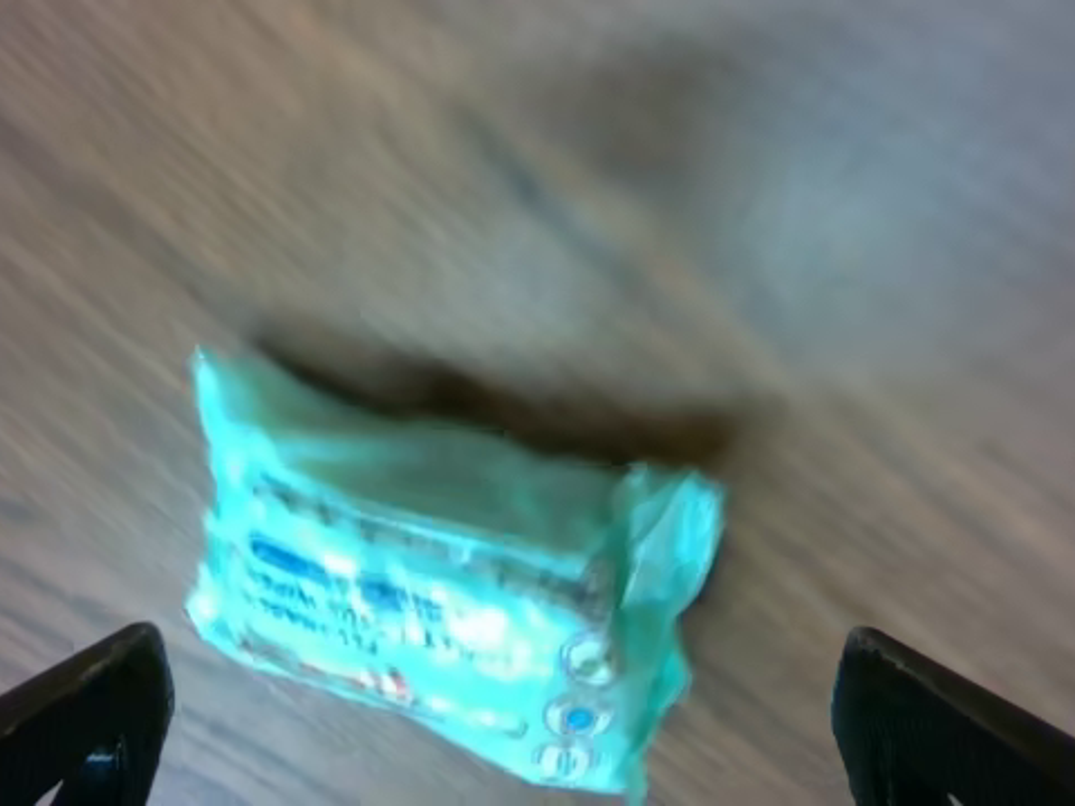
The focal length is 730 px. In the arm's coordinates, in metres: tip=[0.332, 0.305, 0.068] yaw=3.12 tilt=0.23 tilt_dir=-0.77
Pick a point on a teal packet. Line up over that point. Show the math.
Teal packet: pixel (451, 574)
Spot straight below the gripper: (544, 504)
Offset right in the image ≈ -0.017 m
Offset up in the image ≈ -0.012 m
Image right, in the arm's axes = (cos(yaw), sin(yaw)) = (cos(3.12), sin(3.12)) = (-1.000, 0.022)
Image up, in the arm's axes = (-sin(yaw), cos(yaw)) = (-0.022, -1.000)
Move = offset right * image right + offset up * image up = -0.017 * (-1.000, 0.022) + (-0.012) * (-0.022, -1.000) = (0.017, 0.012) m
New position = tip + move = (0.332, 0.305) + (0.017, 0.012) = (0.349, 0.317) m
Distance to move = sqrt(0.017^2 + 0.012^2) = 0.021 m
Lined up already (within 0.02 m)? 0.021 >= 0.02, so no
